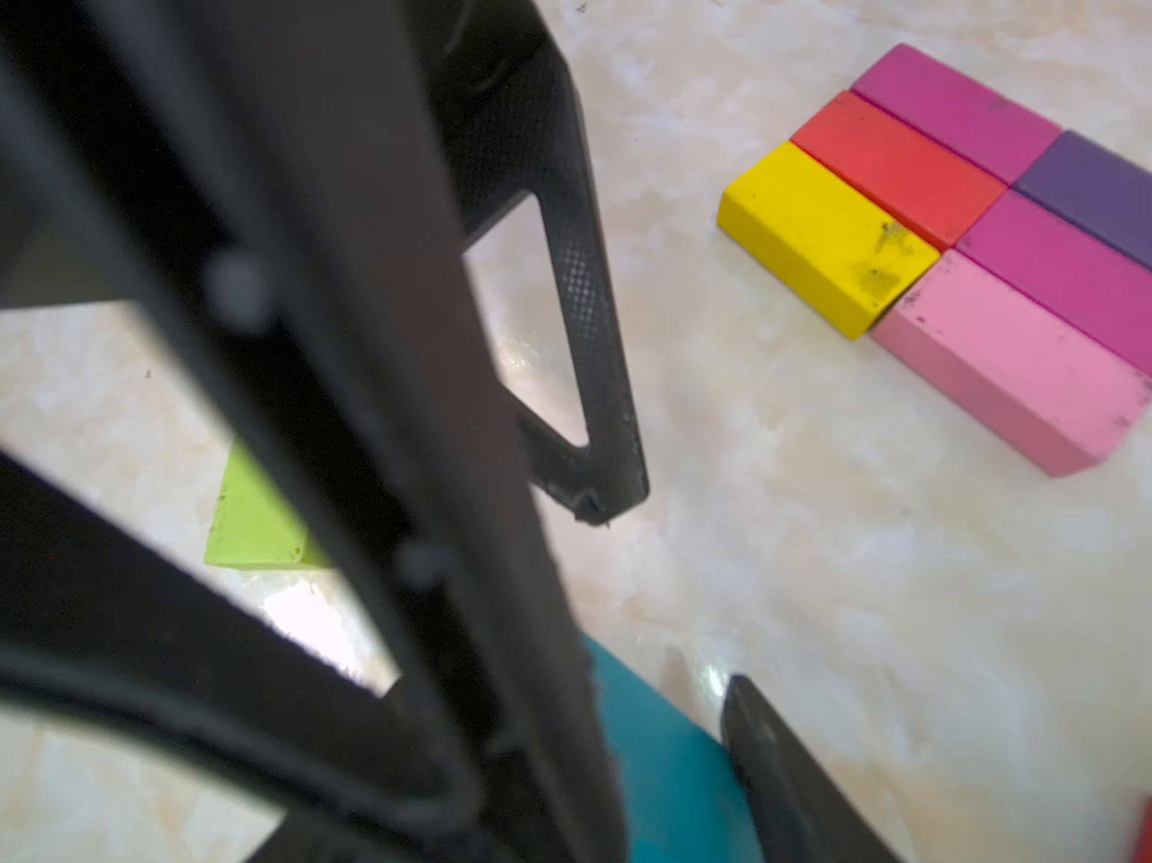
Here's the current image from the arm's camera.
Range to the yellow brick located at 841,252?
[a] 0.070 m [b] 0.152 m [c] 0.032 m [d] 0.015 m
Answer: [b] 0.152 m
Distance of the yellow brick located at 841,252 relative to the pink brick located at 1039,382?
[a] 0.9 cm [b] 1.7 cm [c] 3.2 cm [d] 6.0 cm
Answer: [d] 6.0 cm
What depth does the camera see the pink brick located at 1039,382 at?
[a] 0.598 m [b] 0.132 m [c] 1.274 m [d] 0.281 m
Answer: [b] 0.132 m
